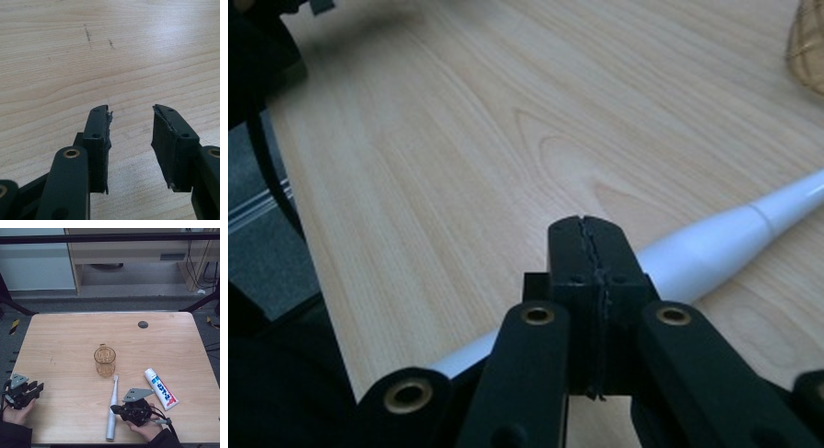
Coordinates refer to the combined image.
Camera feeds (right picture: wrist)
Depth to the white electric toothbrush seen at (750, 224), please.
13.5 centimeters
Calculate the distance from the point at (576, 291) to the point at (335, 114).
24.2 centimeters
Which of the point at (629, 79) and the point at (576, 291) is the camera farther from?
the point at (629, 79)
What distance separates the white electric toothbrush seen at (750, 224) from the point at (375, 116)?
21.7 centimeters
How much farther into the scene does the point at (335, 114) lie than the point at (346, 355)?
9.8 centimeters
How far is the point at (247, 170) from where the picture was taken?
127.6 centimeters
